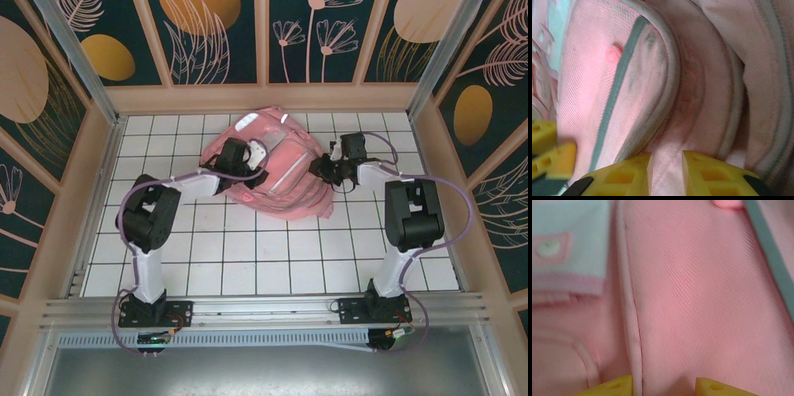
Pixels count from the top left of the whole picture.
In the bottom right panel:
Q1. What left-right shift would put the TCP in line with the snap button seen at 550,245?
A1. Close to 2.9 inches to the left.

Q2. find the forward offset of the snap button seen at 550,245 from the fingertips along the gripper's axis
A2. Something like 2.5 inches.

